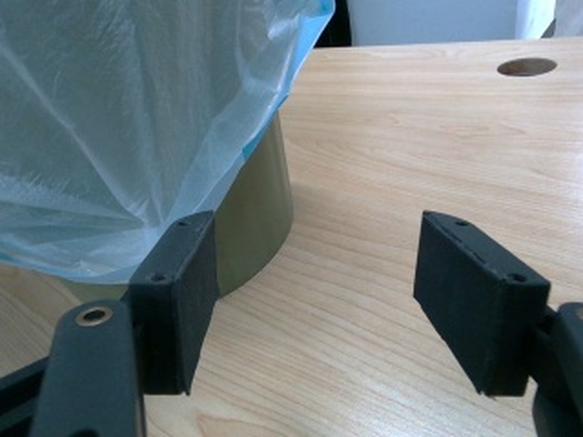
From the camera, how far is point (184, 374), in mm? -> 79
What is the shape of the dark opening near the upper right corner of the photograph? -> The opening is round.
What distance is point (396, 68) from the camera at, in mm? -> 460
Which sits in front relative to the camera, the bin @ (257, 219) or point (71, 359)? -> point (71, 359)
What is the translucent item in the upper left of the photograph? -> It is a plastic bag with a blue edge.
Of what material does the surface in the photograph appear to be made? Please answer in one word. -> Wood
